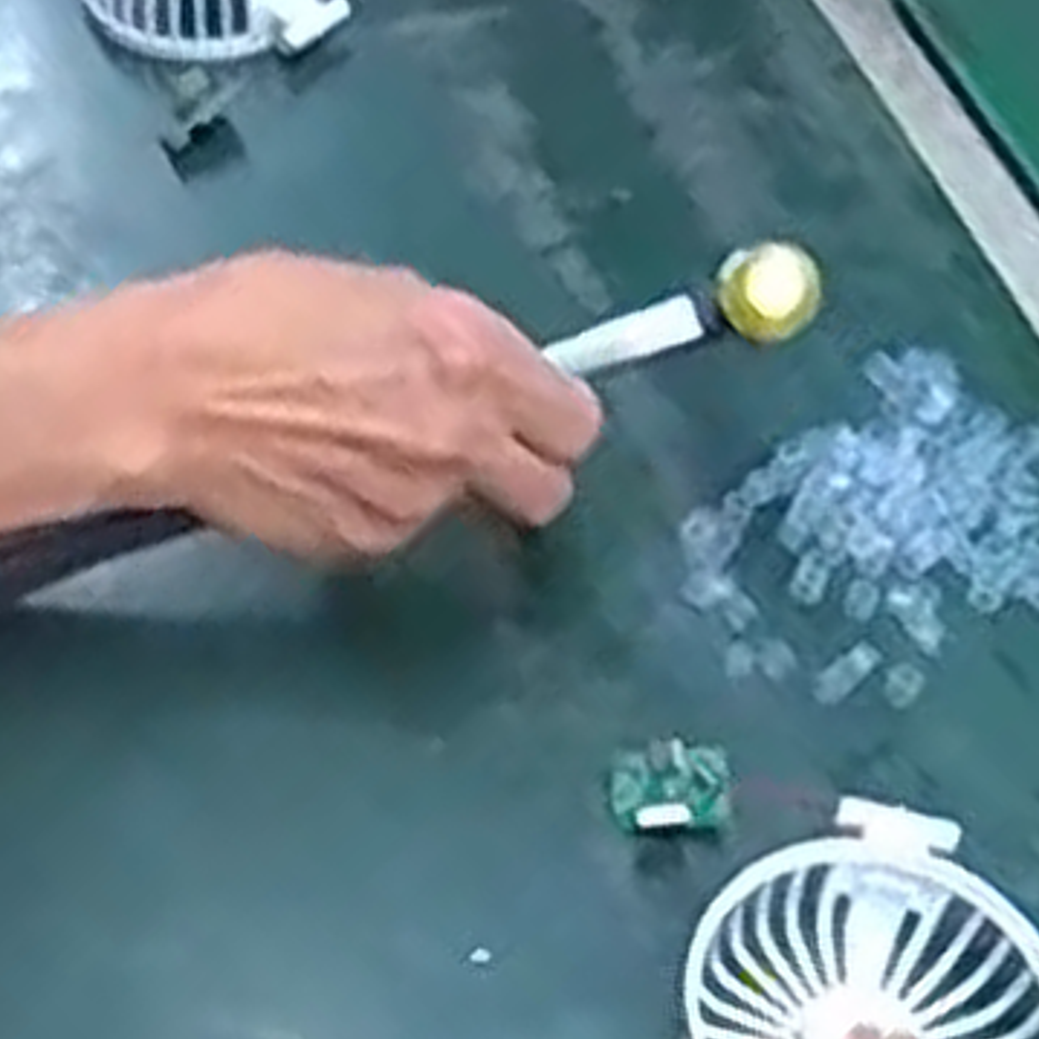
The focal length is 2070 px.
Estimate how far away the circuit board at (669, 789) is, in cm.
55.3
